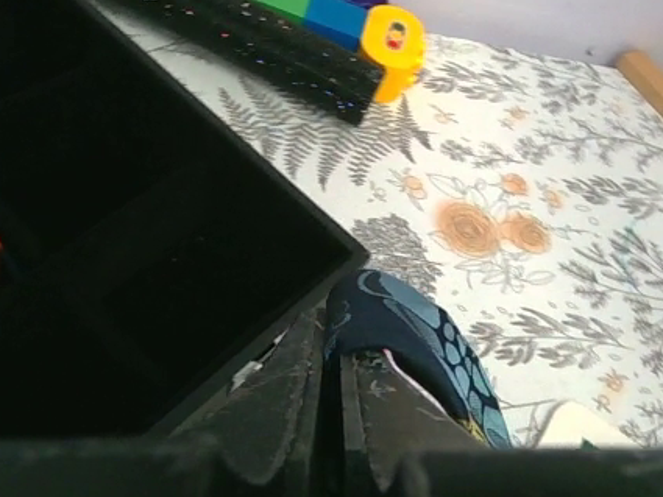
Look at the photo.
Input: From the camera's point of view, is the spot at (x=615, y=376) more than 70 cm away?
Output: No.
Input: Which one is less deep in the scene, the spot at (x=138, y=329) or the spot at (x=356, y=449)? Reply in plain English.
Output: Should be the spot at (x=356, y=449).
Input: At what distance from the camera does the spot at (x=347, y=245) appear? Reply in plain English.
Output: Close to 27.0 cm.
Input: What's the 3D distance the spot at (x=8, y=313) to the spot at (x=356, y=449)? Reply in plain English.
Output: roughly 21.0 cm
Input: Estimate how far from the lens the spot at (x=124, y=14) is. Reply in plain English.
Output: It's 41.6 cm away.
